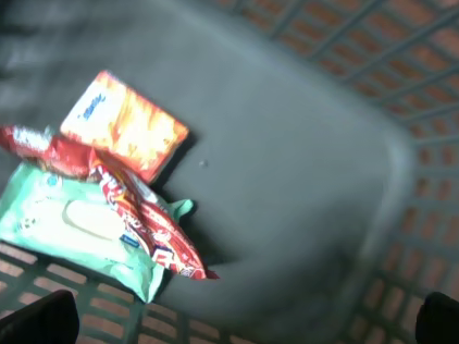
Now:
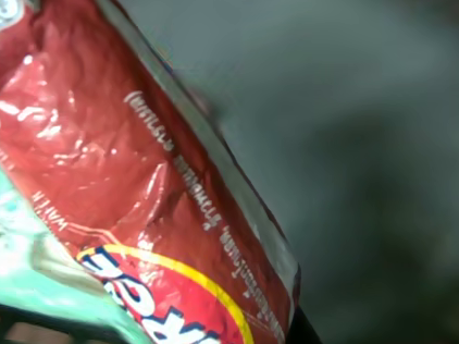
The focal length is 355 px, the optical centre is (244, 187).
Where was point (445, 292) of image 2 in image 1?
[355, 277]
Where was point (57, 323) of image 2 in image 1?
[70, 274]
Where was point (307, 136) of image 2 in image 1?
[257, 157]
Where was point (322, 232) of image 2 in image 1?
[266, 225]
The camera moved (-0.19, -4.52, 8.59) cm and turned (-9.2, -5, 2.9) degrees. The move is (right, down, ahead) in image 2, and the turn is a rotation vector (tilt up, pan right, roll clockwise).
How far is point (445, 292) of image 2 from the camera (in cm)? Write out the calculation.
Match in image 1: (355, 277)
Lens distortion: small
With the camera's turn undone = (355, 277) rotated by (9.2, 5, -2.9) degrees = (390, 214)
Parallax in y = 214 − 292 = -78 px
Pixels from centre = 214 − 187 = 27 px
Depth = (focal length × move down − pixels from centre × move ahead) ÷ parallax = (355 × (-4.52) − 27 × 8.59) ÷ (-78) = (-1604.6 − 231.93) ÷ (-78) = -1836.53 ÷ (-78) = 23.5 cm
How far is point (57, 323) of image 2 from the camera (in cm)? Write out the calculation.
Match in image 1: (70, 274)
Lens distortion: small
With the camera's turn undone = (70, 274) rotated by (9.2, 5, -2.9) degrees = (114, 221)
Parallax in y = 221 − 323 = -102 px
Pixels from centre = 221 − 187 = 34 px
Depth = (focal length × move down − pixels from centre × move ahead) ÷ parallax = (355 × (-4.52) − 34 × 8.59) ÷ (-102) = (-1604.6 − 292.06) ÷ (-102) = -1896.66 ÷ (-102) = 18.6 cm
